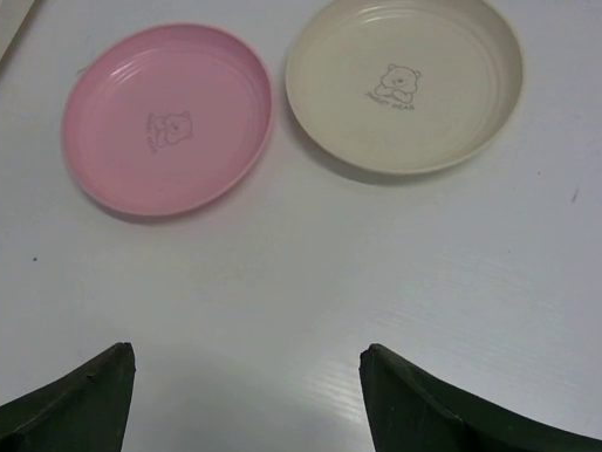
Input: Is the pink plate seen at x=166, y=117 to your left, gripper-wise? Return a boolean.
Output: True
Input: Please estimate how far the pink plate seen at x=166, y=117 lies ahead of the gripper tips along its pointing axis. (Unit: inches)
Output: About 12.8 inches.
